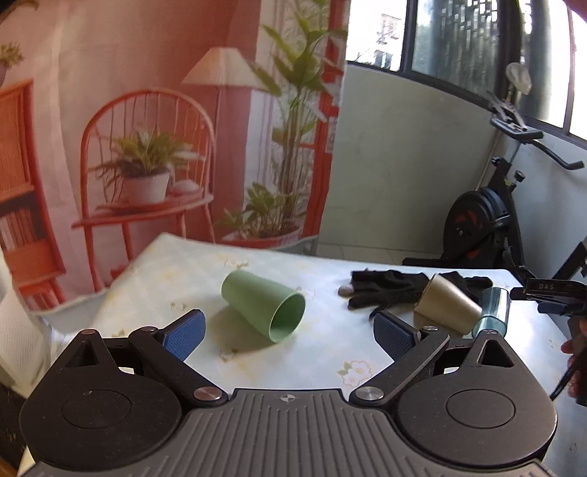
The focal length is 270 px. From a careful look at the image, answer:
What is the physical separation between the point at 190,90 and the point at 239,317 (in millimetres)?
636

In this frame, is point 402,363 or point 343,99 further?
point 343,99

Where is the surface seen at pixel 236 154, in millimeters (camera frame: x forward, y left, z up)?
(843, 170, 302)

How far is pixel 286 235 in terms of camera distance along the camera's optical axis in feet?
3.69

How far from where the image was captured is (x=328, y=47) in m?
0.80

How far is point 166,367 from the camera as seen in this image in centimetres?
7.1

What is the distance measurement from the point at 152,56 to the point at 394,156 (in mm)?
1214

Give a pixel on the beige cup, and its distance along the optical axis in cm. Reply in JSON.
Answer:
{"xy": [446, 308], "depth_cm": 37.7}

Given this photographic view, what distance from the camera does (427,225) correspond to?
152.0 centimetres

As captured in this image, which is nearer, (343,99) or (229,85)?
(229,85)

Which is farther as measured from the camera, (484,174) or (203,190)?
(484,174)

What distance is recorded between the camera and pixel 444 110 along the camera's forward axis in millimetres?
1176

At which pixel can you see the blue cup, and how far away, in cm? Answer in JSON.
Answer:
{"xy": [493, 312], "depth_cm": 34.3}

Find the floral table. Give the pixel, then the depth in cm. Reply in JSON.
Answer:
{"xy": [330, 352], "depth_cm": 34.7}

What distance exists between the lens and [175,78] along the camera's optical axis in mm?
600

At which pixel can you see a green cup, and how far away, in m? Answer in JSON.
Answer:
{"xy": [265, 305], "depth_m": 0.330}

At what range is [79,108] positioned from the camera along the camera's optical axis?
1.571ft

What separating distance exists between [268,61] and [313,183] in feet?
1.68

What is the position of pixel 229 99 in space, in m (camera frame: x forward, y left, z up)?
(0.727, 0.177, 0.447)

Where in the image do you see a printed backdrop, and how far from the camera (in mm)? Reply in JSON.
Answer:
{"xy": [147, 128], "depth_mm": 632}

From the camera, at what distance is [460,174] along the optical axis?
4.442ft

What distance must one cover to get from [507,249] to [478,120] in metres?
0.91
